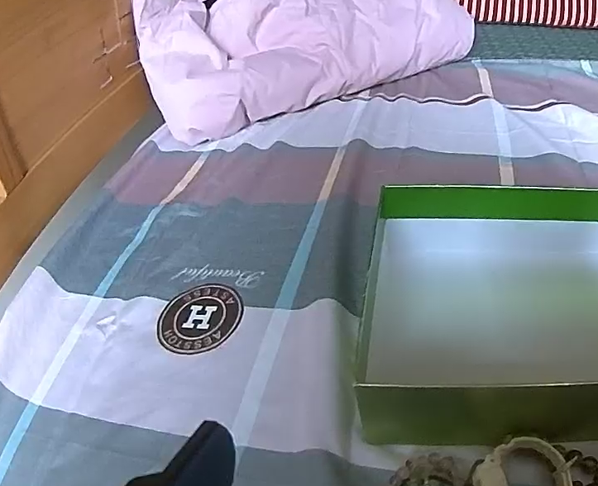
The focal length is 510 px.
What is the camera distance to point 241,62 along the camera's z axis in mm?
695

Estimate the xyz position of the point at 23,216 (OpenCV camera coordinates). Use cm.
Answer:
(-33.2, -3.5, 54.1)

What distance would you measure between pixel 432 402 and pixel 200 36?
0.631m

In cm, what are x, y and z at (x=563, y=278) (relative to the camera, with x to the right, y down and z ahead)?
(22.8, 3.0, 39.8)

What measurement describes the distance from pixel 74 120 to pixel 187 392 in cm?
42.6

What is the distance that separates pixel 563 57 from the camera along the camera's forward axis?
82.8 cm

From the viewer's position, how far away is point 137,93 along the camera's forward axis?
2.474 ft

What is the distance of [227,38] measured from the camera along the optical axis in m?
0.737

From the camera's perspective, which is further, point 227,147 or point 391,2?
point 391,2

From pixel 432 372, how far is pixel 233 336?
0.169 metres

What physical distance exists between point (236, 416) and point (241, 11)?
61.1cm

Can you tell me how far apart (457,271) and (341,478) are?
0.216 m

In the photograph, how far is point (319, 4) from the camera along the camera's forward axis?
73.8 cm

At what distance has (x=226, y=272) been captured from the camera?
489 mm

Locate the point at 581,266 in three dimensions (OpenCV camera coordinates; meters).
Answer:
(0.251, 0.019, 0.405)

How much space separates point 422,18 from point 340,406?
65.3cm

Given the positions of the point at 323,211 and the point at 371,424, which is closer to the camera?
the point at 371,424

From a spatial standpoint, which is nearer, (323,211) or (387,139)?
(323,211)

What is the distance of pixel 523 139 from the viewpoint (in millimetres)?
592

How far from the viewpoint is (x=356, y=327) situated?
40.3 centimetres

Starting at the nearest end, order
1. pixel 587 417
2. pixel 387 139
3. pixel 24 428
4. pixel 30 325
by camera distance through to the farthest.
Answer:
pixel 587 417 < pixel 24 428 < pixel 30 325 < pixel 387 139

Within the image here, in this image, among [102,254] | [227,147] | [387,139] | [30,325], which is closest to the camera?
[30,325]

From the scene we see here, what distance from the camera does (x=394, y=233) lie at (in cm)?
45.2
